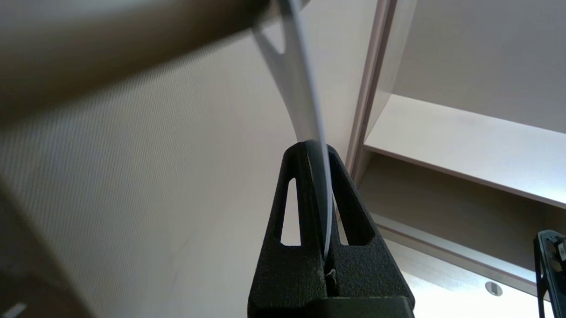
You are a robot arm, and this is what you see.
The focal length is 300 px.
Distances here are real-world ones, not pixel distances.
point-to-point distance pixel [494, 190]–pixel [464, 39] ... 22.6 inches
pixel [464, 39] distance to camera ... 39.2 inches
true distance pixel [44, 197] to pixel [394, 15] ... 34.0 inches
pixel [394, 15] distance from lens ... 31.3 inches
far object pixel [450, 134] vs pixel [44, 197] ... Pixel [450, 134]
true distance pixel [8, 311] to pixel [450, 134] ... 44.6 inches
